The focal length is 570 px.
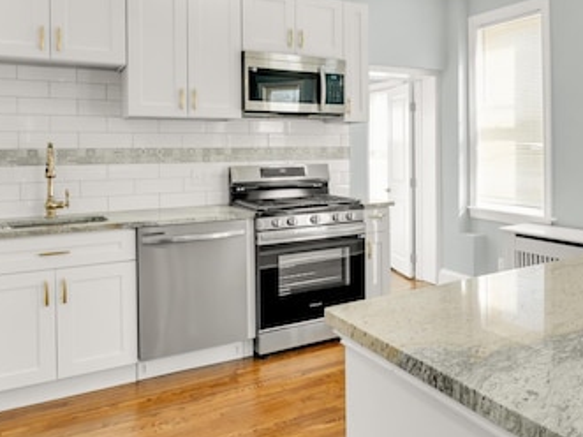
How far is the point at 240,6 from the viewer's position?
12.4 feet

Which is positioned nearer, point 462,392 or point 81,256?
point 462,392

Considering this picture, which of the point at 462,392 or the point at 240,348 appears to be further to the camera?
the point at 240,348

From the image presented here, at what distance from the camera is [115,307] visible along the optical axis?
324 cm

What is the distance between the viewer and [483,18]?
4.75m

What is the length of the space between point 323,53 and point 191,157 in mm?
1193

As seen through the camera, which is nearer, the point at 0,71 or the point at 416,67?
the point at 0,71

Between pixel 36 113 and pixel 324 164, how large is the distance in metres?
2.01

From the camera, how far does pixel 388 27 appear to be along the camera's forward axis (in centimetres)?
477

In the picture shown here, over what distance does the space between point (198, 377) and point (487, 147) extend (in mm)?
3135

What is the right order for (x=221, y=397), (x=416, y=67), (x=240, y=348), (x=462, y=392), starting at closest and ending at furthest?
(x=462, y=392), (x=221, y=397), (x=240, y=348), (x=416, y=67)

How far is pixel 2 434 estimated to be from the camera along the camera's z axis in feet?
9.32

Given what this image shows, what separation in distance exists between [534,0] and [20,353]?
4224 millimetres

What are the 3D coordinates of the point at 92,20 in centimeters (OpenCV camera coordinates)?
(-112, -114, 338)

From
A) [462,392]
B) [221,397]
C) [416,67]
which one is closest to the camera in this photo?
[462,392]

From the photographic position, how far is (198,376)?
3423 millimetres

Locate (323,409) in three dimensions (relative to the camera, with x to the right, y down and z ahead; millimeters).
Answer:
(172, 961, 2889)

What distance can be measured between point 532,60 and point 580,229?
1423 mm

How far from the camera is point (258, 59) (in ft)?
12.4

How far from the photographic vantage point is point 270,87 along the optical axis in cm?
384

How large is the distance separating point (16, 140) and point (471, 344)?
334 centimetres

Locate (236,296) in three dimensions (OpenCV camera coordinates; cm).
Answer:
(-32, 48, 354)

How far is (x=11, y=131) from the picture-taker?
3536 mm
